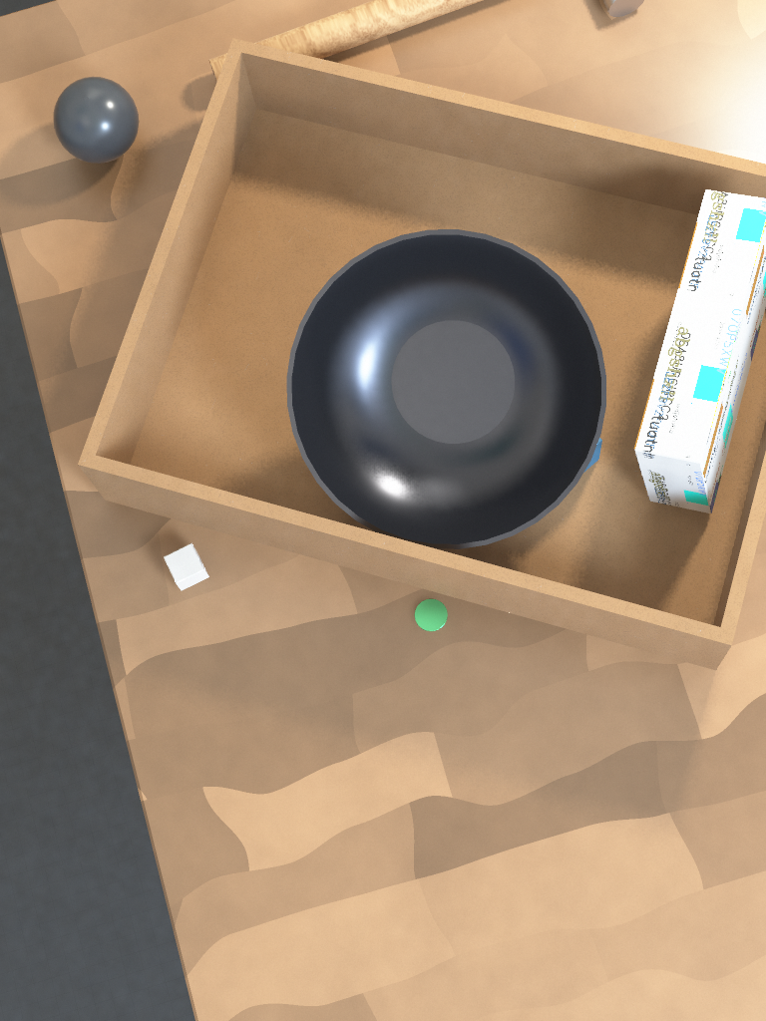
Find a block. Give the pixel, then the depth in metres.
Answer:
(186,566), 1.069 metres

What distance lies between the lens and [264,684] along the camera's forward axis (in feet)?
3.494

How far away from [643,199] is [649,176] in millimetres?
33

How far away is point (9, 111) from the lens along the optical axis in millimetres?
1189

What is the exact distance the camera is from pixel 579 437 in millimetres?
1019

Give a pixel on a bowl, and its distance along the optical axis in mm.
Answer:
(446, 389), 1056 mm

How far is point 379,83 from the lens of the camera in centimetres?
109.3

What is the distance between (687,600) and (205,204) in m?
0.400

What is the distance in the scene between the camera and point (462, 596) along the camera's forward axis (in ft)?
3.490

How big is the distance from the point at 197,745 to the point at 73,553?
872 mm

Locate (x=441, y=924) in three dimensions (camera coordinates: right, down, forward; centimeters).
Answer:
(3.5, 24.5, 101.8)

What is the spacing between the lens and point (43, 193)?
1170 mm

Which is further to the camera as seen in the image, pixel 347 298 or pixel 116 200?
pixel 116 200

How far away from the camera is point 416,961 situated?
3.322 ft

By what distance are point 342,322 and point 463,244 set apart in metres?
0.089

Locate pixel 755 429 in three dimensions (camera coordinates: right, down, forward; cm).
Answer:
(23.6, -5.1, 108.7)

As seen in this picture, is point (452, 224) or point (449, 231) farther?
point (452, 224)

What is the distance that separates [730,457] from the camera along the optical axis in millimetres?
1083

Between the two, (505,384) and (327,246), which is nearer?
(505,384)
